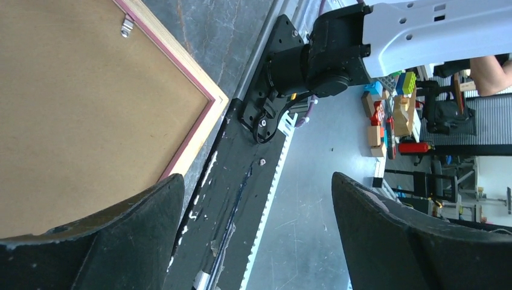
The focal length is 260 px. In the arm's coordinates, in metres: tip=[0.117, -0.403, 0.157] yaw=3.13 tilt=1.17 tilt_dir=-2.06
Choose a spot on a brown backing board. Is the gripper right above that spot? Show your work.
Brown backing board: pixel (111, 112)
Spot straight below the gripper: (145, 174)
Offset right in the image ≈ -0.033 m
Offset up in the image ≈ 0.056 m
Image right, in the arm's axes = (cos(yaw), sin(yaw)) = (cos(3.13), sin(3.13)) = (-1.000, 0.012)
Image up, in the arm's axes = (-sin(yaw), cos(yaw)) = (-0.012, -1.000)
Move = offset right × image right + offset up × image up = -0.033 × (-1.000, 0.012) + 0.056 × (-0.012, -1.000) = (0.032, -0.056) m
Target = tip + move = (0.117, -0.403) + (0.032, -0.056) = (0.149, -0.459) m
Length of the move = √(0.032² + (-0.056)²) = 0.064 m
Lined up (within 0.02 m)? 0.064 ≥ 0.02, so no
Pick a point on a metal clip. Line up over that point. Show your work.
Metal clip: pixel (127, 27)
Spot straight below the gripper: (145, 174)
Offset right in the image ≈ -0.024 m
Offset up in the image ≈ 0.137 m
Image right, in the arm's axes = (cos(yaw), sin(yaw)) = (cos(3.13), sin(3.13)) = (-1.000, 0.012)
Image up, in the arm's axes = (-sin(yaw), cos(yaw)) = (-0.012, -1.000)
Move = offset right × image right + offset up × image up = -0.024 × (-1.000, 0.012) + 0.137 × (-0.012, -1.000) = (0.022, -0.137) m
Target = tip + move = (0.117, -0.403) + (0.022, -0.137) = (0.139, -0.540) m
Length of the move = √(0.022² + (-0.137)²) = 0.139 m
Already lined up (within 0.02 m)? 0.139 ≥ 0.02, so no
